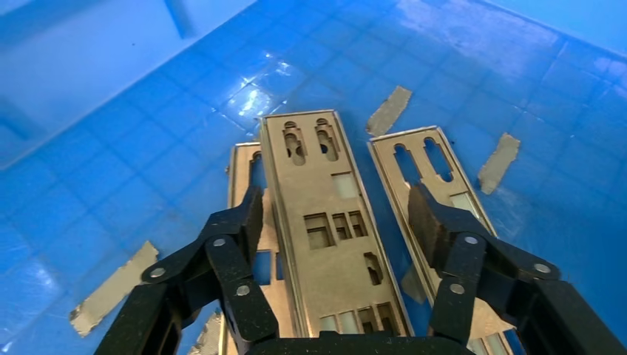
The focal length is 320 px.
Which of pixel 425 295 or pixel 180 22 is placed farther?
pixel 180 22

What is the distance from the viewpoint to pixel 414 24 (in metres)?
0.238

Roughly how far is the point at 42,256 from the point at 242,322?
14.1cm

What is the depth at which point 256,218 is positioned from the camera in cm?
14.3

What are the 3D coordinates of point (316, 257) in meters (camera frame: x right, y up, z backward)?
(0.001, -0.034, -0.143)

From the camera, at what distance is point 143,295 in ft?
0.298

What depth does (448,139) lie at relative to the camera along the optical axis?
7.44 inches

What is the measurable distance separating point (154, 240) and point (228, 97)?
9.9 cm

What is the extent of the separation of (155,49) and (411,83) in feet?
0.563

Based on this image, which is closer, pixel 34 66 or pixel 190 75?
pixel 34 66

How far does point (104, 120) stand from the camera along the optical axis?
0.200 metres

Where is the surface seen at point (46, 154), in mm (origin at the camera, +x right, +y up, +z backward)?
(-158, 16, -188)

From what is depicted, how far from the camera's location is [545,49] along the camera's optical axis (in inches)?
8.68

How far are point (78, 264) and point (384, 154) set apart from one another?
0.166m

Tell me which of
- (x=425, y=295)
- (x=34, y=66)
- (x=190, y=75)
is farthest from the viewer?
(x=190, y=75)

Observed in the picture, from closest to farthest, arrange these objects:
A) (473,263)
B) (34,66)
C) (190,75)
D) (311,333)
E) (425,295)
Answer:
1. (473,263)
2. (311,333)
3. (425,295)
4. (34,66)
5. (190,75)

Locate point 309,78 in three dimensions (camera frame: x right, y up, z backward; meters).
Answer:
(-0.003, 0.069, -0.215)

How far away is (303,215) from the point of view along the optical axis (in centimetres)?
15.4

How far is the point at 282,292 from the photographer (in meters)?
0.151

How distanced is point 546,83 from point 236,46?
8.30 inches

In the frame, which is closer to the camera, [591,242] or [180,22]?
[591,242]

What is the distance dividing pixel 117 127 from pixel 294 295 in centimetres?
15.2

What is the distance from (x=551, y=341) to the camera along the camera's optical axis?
0.271ft
